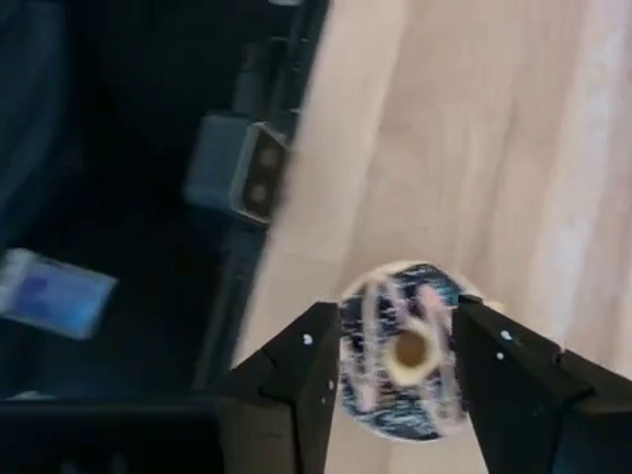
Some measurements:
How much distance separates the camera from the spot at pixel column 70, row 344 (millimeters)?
440 millimeters
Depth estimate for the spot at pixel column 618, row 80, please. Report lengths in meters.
0.211 meters
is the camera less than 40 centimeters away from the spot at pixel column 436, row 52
yes
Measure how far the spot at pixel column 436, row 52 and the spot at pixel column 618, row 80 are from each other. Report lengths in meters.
0.098 meters
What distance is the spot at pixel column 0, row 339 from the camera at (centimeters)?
46.0 centimeters
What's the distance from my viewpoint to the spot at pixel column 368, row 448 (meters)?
0.216 meters
